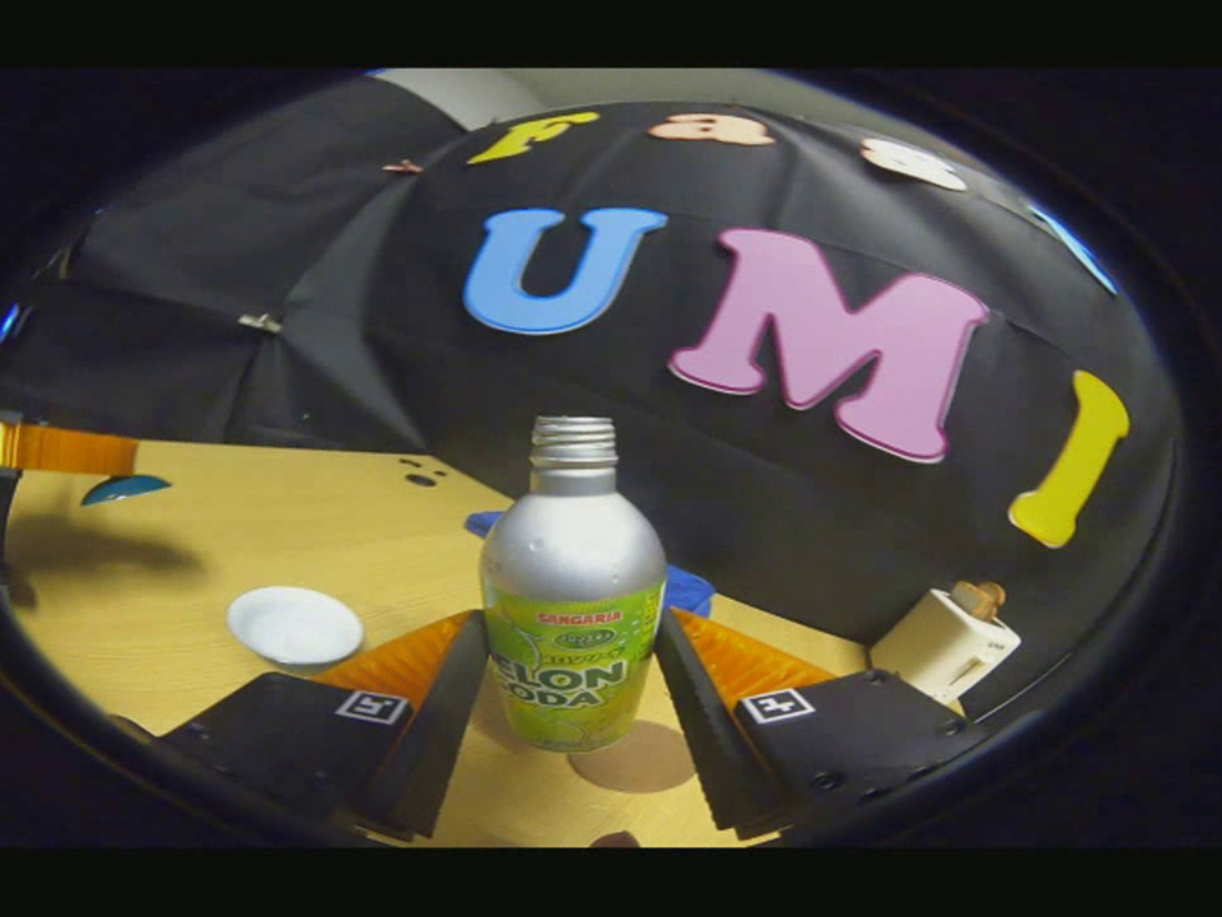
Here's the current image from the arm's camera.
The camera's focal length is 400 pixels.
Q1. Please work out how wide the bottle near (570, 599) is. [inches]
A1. 2 in or so.

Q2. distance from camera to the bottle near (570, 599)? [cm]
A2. Its depth is about 10 cm.

